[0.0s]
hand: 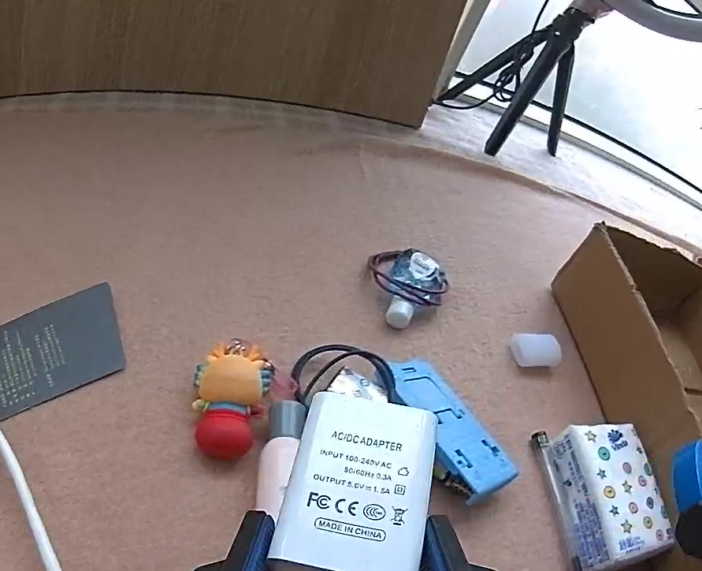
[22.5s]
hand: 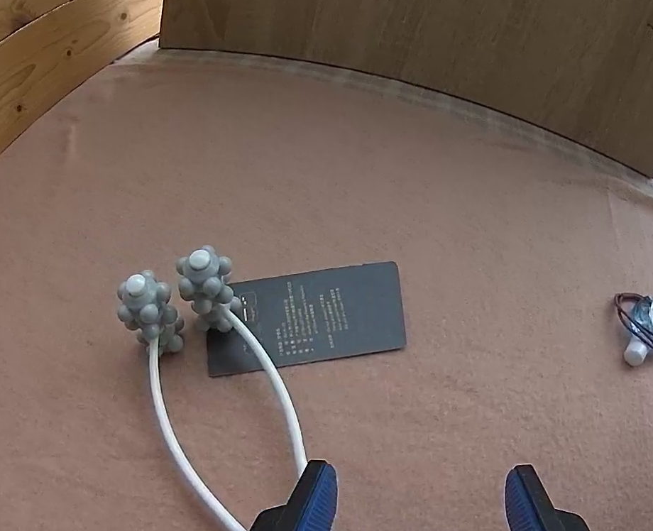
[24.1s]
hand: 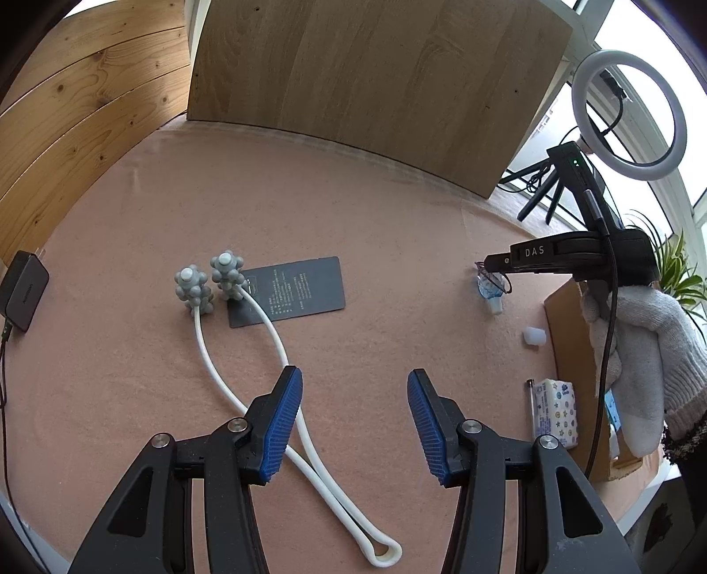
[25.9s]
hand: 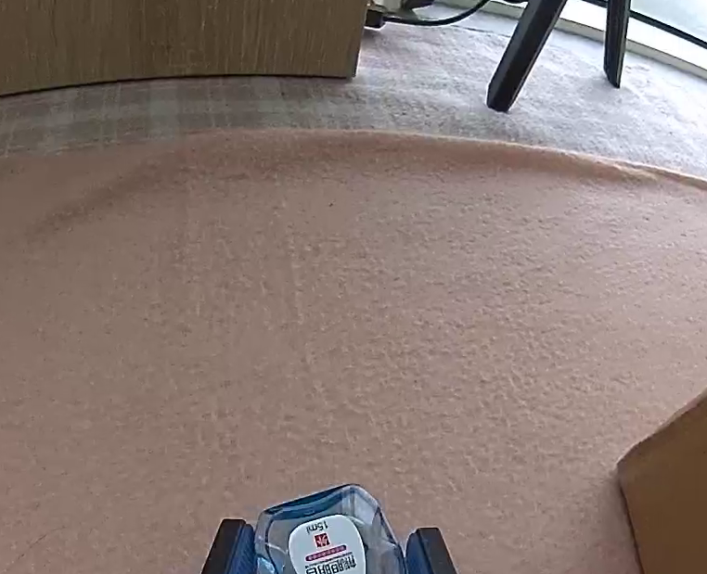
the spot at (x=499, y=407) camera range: 173 mm.
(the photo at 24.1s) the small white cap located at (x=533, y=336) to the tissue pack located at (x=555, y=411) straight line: 93 mm.
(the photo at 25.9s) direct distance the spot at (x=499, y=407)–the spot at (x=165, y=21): 217 mm.
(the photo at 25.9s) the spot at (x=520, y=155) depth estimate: 257 mm.
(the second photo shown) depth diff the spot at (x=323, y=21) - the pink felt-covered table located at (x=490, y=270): 139 mm.
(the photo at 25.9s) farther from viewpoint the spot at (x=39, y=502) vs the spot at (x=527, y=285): The spot at (x=527, y=285).
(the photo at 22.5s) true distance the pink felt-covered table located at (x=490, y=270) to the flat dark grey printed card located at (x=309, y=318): 110 mm.
